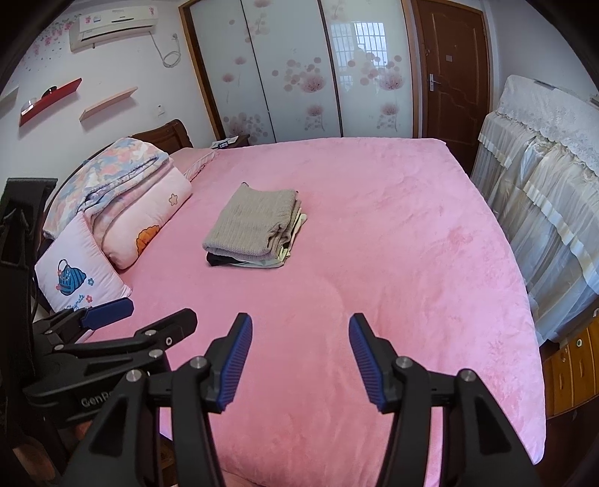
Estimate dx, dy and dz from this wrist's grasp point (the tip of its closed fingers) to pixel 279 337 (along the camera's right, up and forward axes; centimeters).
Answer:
(-5.4, -15.4, 38.8)

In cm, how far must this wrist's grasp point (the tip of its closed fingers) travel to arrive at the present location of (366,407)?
37.8

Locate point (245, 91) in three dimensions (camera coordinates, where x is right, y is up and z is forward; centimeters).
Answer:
(-56.2, 166.5, 182.1)

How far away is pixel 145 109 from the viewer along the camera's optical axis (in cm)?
125.0

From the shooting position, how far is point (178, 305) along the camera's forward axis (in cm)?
64.1

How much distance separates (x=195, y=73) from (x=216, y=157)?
1248mm

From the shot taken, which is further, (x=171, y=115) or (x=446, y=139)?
(x=446, y=139)

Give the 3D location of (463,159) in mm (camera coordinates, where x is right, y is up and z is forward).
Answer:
(2117, 1275, 2235)

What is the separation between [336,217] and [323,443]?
689 millimetres

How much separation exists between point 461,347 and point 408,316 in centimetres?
15.9

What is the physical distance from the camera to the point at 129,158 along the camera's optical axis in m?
0.80

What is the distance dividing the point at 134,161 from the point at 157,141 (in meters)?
0.81

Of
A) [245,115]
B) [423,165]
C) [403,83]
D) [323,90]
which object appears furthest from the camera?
[245,115]

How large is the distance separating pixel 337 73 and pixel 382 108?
517 mm

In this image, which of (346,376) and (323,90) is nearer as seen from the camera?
(346,376)

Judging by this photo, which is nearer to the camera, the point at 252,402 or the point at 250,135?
the point at 252,402

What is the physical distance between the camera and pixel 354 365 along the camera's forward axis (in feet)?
1.45

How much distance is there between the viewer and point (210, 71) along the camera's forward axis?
1.67 metres

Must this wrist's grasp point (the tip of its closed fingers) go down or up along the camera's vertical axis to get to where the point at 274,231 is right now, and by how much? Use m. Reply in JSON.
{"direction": "up", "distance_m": 0.114}

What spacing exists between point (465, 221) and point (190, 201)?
4.309 ft

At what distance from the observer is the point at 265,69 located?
1603 millimetres

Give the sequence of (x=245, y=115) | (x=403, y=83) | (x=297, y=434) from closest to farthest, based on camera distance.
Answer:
(x=297, y=434)
(x=403, y=83)
(x=245, y=115)

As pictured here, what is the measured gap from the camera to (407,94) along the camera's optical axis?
58.86 inches

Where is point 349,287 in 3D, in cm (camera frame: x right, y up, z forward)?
(12.6, -8.0, 58.2)

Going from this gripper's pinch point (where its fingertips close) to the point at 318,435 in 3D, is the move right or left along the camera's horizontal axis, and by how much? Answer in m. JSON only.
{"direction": "right", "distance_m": 0.033}

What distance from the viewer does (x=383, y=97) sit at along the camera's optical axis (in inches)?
62.61

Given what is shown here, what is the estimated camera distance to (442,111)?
1.89 meters
